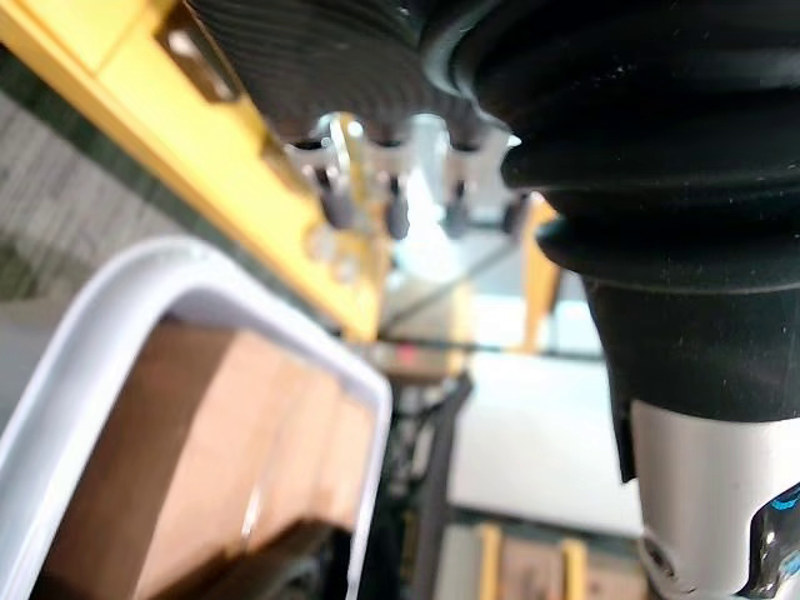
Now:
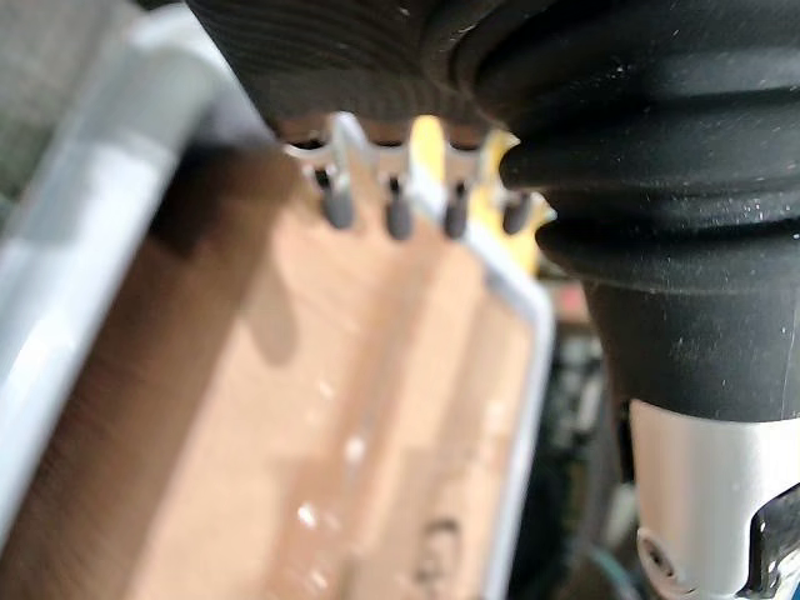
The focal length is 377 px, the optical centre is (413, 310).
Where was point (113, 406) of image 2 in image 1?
[83, 554]
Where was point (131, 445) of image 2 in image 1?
[105, 581]
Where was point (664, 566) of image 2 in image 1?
on the gripper
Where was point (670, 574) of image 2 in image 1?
on the gripper
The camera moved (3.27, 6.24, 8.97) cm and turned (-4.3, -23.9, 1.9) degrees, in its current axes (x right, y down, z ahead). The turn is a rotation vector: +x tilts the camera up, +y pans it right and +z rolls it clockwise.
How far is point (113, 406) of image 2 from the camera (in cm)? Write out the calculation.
Match in image 1: (83, 554)
Lens distortion: small
With the camera's turn undone = (83, 554) rotated by (4.3, 23.9, -1.9) degrees = (308, 477)
Parallax in x = 308 - 113 = 195 px
Pixels from centre = 308 - 413 = -105 px
Depth = (focal length × move right - pixels from centre × move ahead) / parallax = (377 × 3.27 - (-105) × 8.97) / 195 = (1232.79 - (-941.85)) / 195 = 2174.64 / 195 = 11.2 cm
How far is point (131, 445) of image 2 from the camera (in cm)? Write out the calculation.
Match in image 1: (105, 581)
Lens distortion: small
With the camera's turn undone = (105, 581) rotated by (4.3, 23.9, -1.9) degrees = (323, 500)
Parallax in x = 323 - 131 = 192 px
Pixels from centre = 323 - 413 = -90 px
Depth = (focal length × move right - pixels from centre × move ahead) / parallax = (377 × 3.27 - (-90) × 8.97) / 192 = (1232.79 - (-807.3)) / 192 = 2040.09 / 192 = 10.6 cm
